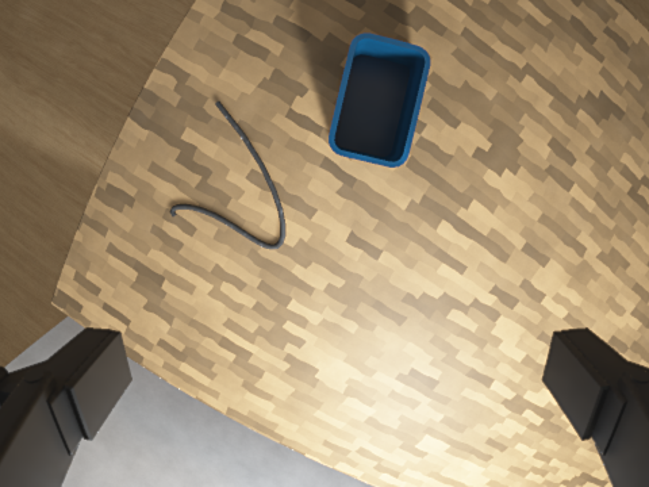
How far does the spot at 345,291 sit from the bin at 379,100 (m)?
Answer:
0.211 meters
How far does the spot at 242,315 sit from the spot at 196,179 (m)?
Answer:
0.165 meters
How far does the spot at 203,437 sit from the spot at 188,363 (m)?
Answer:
0.158 meters
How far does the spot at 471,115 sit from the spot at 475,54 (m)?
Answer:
0.068 meters
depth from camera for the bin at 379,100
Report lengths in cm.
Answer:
43.1 centimeters
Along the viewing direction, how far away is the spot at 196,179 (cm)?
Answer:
45.9 centimeters
